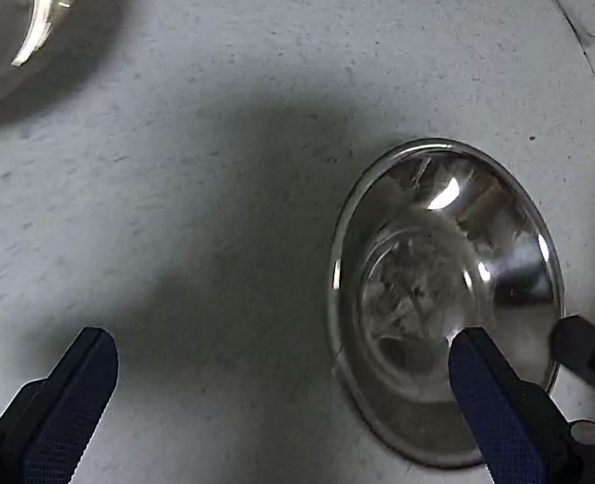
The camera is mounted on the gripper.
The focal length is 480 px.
What distance separates the spot at pixel 216,411 from the camera? Use meters. 0.175
Depth estimate for the spot at pixel 124,64, please. Use meters. 0.183
The spot at pixel 421,242 or the spot at pixel 576,118, farther from camera? spot at pixel 576,118
Has the spot at pixel 347,14 got more than 0.4 m of space between it and the camera? (Y/N) N.
How far is the spot at pixel 423,251 located from the spot at pixel 216,411? Use meters. 0.117
